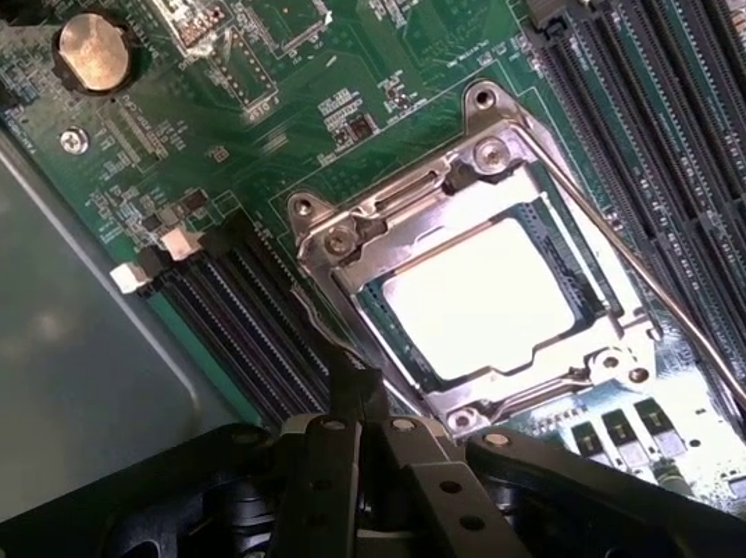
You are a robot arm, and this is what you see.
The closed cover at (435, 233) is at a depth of 5.7 in.
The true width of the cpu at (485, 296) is 1.6 in.
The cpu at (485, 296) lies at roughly 5.9 in from the camera.
